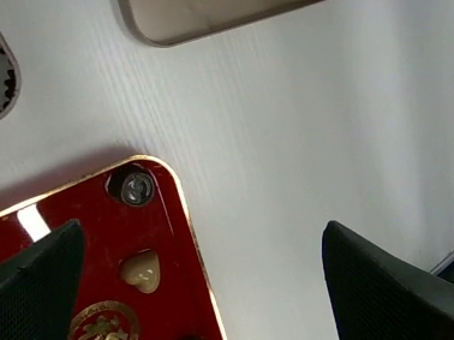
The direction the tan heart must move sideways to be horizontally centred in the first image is right.
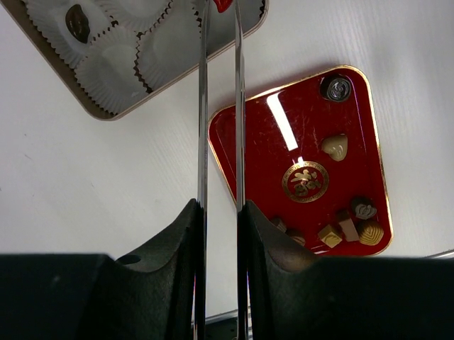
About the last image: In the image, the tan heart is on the right.
